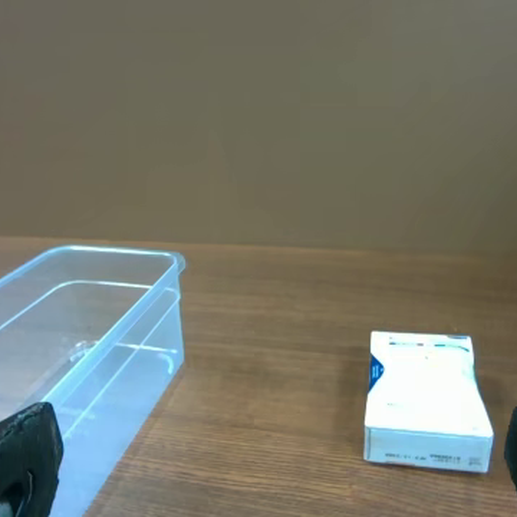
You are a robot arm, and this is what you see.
> Which side of the image has the white box at x=425, y=417 in it, right or left?
right
> Suppose the picture is rotated 270 degrees counterclockwise. Is the container at x=62, y=338 then in the top or bottom half?
top
